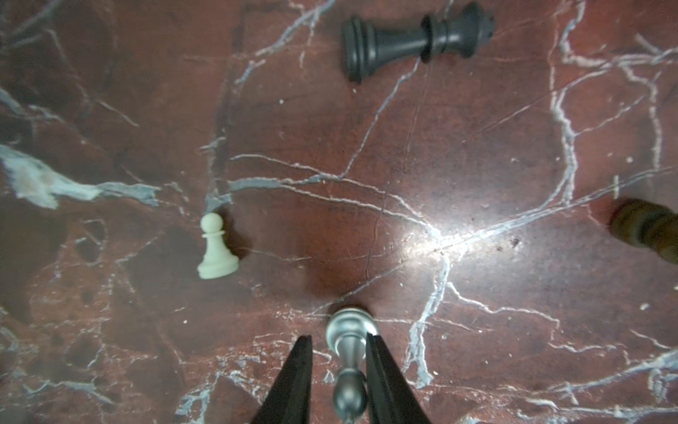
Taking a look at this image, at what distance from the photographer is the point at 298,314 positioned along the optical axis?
119 mm

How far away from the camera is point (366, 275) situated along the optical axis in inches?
4.36

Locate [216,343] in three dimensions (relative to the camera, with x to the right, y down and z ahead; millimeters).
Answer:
(-65, 66, 126)

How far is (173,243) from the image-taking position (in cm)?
11.0

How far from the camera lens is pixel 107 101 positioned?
92 millimetres

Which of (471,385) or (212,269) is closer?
(212,269)

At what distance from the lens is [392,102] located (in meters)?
0.089

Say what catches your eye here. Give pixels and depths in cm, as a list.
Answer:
- white pawn standing (216, 246): 10.0 cm

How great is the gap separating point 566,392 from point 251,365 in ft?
0.557

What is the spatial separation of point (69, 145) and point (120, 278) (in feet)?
0.196

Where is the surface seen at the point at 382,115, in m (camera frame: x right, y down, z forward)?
(0.017, -0.034, 0.090)

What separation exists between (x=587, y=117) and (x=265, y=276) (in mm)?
143

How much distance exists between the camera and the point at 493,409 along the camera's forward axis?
132 millimetres

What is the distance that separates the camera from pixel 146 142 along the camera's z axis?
9.7 cm

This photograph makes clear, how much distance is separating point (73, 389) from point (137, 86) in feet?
0.564

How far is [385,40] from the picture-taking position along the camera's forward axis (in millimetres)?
72

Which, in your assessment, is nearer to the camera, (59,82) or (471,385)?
(59,82)

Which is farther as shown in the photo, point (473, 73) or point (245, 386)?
point (245, 386)
